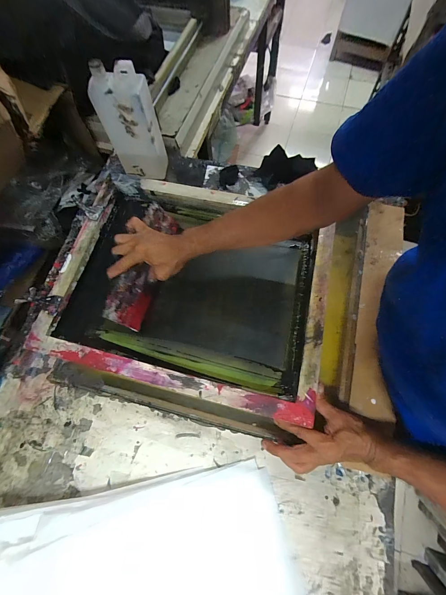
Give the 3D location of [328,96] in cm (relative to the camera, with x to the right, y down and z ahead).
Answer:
(76.3, -145.3, 185.9)

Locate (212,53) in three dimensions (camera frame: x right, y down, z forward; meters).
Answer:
(-0.032, -0.733, 0.773)

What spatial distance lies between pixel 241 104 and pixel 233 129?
120 mm

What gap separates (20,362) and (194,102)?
2.495ft

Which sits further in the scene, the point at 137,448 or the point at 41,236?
the point at 41,236

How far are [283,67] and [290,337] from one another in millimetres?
2310

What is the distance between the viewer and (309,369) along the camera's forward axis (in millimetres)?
420

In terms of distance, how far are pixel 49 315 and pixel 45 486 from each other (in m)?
0.281

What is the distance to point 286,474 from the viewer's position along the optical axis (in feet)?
1.373

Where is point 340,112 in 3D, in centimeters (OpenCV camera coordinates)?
(79.0, -123.8, 172.6)

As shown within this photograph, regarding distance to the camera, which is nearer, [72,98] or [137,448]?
[137,448]

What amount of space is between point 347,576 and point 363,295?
0.440 metres

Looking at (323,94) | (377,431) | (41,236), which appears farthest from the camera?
(323,94)

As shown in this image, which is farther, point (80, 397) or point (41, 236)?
point (41, 236)

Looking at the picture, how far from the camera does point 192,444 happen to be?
437 mm

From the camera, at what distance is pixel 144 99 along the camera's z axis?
462mm

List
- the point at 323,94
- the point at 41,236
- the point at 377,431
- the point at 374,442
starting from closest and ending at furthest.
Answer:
1. the point at 374,442
2. the point at 377,431
3. the point at 41,236
4. the point at 323,94

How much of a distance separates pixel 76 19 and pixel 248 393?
81.5cm

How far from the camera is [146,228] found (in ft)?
1.531

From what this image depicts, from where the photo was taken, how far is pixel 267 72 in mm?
1263

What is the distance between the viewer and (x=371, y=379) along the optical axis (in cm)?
45.9

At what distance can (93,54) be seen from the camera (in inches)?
23.69

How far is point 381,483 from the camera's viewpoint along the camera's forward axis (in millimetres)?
409
